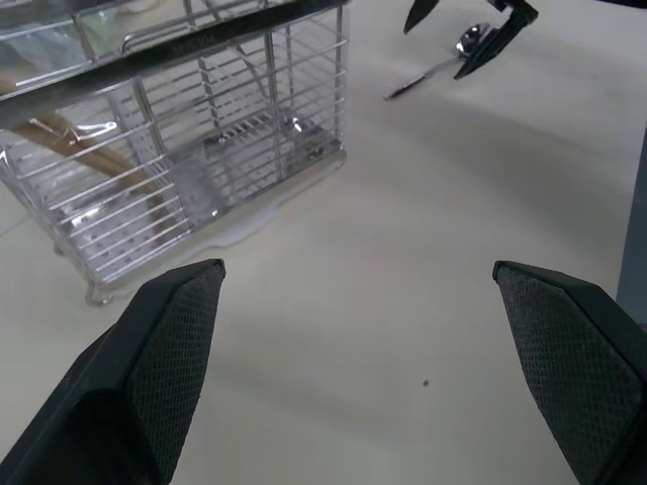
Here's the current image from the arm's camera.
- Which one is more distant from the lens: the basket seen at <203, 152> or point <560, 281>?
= basket seen at <203, 152>
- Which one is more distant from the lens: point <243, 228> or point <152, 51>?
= point <243, 228>
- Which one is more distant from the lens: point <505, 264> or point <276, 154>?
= point <276, 154>
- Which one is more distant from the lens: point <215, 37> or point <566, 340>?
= point <215, 37>
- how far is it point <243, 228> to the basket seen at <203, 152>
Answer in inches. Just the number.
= 3.1
